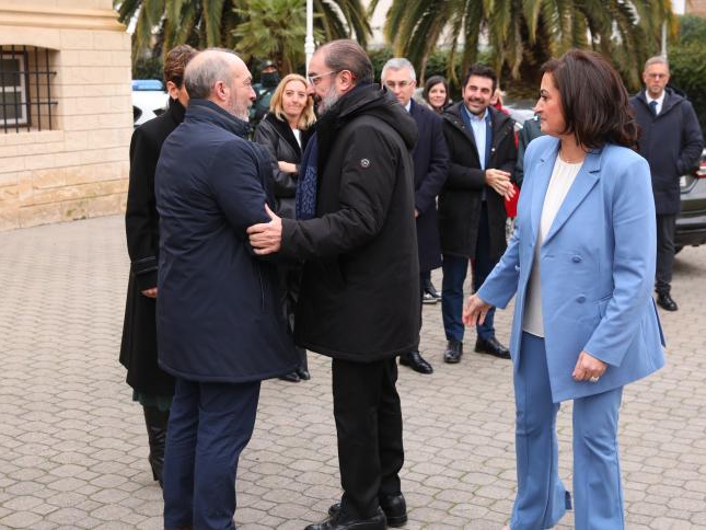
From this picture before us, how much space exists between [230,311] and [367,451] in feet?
2.90

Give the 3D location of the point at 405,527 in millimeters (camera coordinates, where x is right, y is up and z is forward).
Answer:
(229, -1144, 4841)

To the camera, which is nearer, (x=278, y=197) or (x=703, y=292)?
(x=278, y=197)

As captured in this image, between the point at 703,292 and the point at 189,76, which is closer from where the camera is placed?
the point at 189,76

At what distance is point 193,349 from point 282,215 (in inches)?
102

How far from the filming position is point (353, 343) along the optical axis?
4.43 meters

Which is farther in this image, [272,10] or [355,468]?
[272,10]

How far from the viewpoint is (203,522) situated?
14.4ft

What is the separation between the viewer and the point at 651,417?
650 centimetres

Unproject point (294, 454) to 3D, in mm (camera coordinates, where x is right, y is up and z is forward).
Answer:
(-301, -987, 5760)

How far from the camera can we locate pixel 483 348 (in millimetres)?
8020

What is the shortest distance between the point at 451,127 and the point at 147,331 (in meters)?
3.56

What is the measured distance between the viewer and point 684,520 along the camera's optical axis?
4.92 meters

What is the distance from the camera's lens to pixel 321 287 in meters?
4.48

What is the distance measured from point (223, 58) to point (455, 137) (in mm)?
3766

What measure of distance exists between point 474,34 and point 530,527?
16.3 metres

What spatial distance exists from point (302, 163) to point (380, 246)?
498mm

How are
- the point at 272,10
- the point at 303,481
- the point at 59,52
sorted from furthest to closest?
1. the point at 272,10
2. the point at 59,52
3. the point at 303,481

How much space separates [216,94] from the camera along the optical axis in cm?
428

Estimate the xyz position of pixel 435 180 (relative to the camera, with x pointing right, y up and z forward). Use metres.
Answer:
(0.56, 0.58, 7.56)

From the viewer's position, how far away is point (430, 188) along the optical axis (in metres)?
7.51

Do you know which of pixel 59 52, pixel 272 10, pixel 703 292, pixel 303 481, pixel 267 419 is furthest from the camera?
pixel 272 10

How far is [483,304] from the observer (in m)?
4.56
